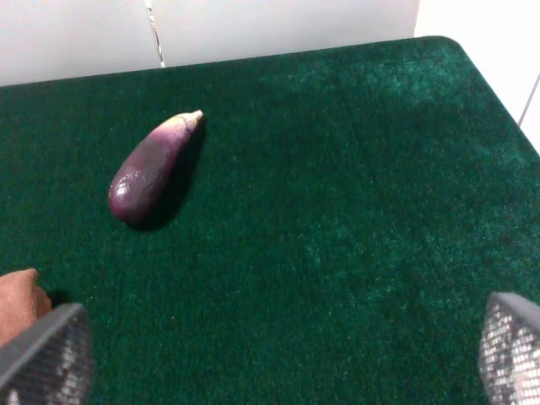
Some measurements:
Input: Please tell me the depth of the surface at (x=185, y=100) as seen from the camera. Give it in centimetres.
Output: 61.6cm
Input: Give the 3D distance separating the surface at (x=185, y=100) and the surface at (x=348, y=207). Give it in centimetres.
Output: 24.8cm
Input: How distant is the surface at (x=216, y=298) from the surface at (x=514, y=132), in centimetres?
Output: 36.9cm
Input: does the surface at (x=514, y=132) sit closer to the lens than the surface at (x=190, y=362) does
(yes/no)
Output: no
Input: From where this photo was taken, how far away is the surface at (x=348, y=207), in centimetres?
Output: 49.8cm
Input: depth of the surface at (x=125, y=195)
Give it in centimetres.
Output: 46.8cm
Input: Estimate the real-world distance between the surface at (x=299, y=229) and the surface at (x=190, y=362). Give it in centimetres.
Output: 15.7cm
